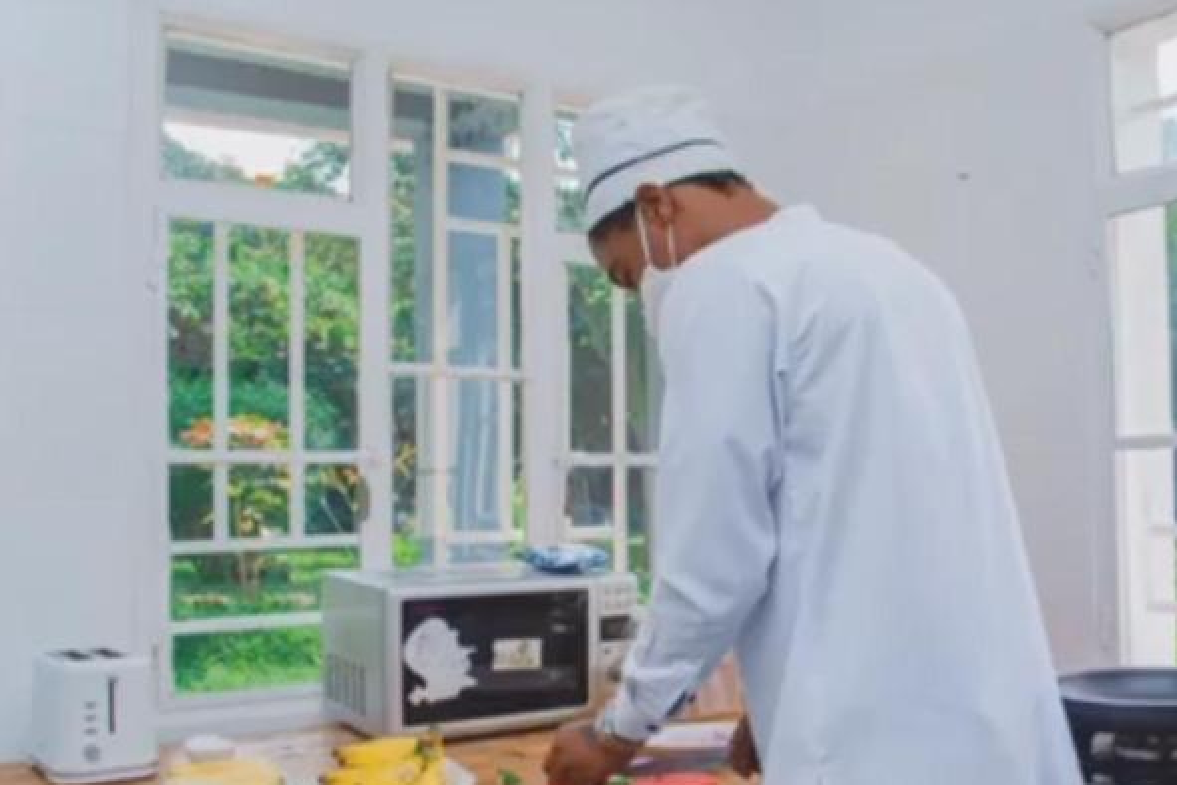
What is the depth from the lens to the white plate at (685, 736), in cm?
209.2
